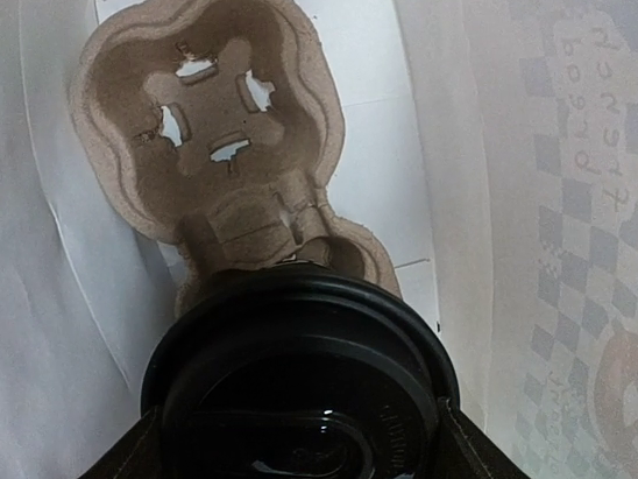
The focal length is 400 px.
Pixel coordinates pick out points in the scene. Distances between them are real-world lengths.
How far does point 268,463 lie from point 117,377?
0.152 m

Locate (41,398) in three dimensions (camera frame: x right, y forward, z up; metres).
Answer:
(-0.143, 0.161, -0.084)

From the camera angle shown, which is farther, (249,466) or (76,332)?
(76,332)

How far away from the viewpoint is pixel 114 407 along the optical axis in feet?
0.629

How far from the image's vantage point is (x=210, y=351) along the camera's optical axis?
7.9 cm

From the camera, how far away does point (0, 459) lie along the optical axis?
0.468 ft

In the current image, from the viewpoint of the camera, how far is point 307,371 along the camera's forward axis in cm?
7.9

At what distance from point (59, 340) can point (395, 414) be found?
0.173m

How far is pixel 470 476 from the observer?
6.4 centimetres

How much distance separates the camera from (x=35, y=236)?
15.6 cm

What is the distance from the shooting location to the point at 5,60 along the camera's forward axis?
13.1 cm

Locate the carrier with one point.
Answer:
(213,121)

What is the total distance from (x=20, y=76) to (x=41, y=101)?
0.67 inches

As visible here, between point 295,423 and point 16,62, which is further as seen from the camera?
point 16,62

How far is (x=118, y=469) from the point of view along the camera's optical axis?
60 millimetres

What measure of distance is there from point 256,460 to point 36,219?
153 millimetres

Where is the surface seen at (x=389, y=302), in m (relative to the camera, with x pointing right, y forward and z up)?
(0.016, 0.091, -0.015)
